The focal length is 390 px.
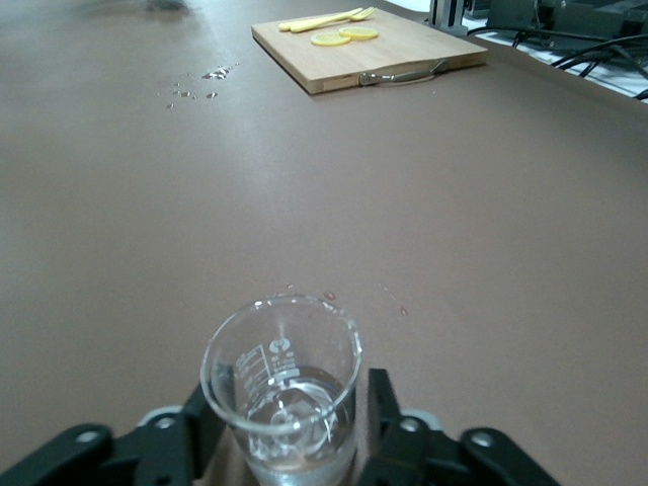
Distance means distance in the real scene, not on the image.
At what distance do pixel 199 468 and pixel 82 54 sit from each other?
2.490 ft

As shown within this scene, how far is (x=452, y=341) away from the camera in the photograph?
18.5cm

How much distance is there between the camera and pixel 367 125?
373 mm

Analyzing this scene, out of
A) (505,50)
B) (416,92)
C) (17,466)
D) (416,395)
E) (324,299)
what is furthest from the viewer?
(505,50)

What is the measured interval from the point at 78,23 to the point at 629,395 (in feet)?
3.675

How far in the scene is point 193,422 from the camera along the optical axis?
119 millimetres

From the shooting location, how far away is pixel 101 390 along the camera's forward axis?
0.579 ft

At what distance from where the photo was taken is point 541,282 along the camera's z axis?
21.0 cm

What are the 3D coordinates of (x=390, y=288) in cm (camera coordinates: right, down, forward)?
(3.5, 2.4, 21.4)

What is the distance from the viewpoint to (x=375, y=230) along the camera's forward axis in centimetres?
25.2

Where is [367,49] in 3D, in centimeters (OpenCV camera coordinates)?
(5.3, -25.8, 51.4)

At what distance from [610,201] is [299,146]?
0.239 metres

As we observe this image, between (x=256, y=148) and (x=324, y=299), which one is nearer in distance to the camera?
(x=324, y=299)

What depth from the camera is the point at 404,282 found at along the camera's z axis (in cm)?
21.6

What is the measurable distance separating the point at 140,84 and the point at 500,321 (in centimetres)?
52.4

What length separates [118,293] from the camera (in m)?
0.222

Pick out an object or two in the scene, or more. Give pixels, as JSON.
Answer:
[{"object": "glass beaker", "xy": [282, 380]}]

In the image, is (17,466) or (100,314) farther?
(100,314)
